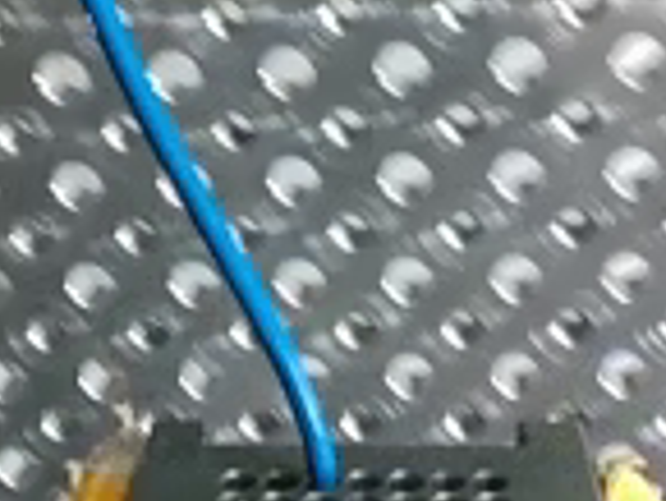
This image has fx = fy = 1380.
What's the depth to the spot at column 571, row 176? 244mm.
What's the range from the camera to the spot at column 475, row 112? 242mm.
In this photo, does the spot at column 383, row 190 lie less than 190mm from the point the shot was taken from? Nope.
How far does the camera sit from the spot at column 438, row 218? 249mm.
